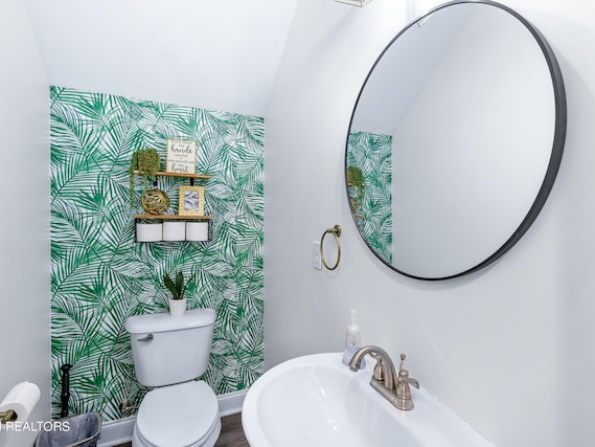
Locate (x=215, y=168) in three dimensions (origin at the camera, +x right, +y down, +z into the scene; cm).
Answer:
(-51, -35, 209)

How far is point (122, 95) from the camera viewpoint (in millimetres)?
1886

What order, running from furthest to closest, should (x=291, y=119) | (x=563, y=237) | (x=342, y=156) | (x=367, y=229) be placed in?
1. (x=291, y=119)
2. (x=342, y=156)
3. (x=367, y=229)
4. (x=563, y=237)

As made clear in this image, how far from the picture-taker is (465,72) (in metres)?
0.74

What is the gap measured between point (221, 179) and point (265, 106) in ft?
1.83

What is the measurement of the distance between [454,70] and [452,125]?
13 centimetres

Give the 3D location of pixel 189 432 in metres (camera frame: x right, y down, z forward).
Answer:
(-0.45, 0.88, 1.39)

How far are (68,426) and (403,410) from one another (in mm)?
1717

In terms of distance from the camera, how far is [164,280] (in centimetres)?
191

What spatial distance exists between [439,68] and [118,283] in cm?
191

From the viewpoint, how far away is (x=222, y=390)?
2149mm

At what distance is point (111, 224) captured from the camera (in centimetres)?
189

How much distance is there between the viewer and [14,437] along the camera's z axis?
1.24 m

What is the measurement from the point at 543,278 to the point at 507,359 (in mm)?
192

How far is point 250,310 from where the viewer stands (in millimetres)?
2197

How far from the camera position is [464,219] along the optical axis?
75 cm

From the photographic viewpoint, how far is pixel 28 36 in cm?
141

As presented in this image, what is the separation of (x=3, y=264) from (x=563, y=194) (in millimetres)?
1540

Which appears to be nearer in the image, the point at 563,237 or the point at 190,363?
the point at 563,237

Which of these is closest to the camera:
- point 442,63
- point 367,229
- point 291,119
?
point 442,63

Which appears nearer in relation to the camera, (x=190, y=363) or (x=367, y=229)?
(x=367, y=229)

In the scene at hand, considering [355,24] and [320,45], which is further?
[320,45]

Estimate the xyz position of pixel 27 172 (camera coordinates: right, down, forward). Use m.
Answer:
(-1.10, -0.21, 1.38)
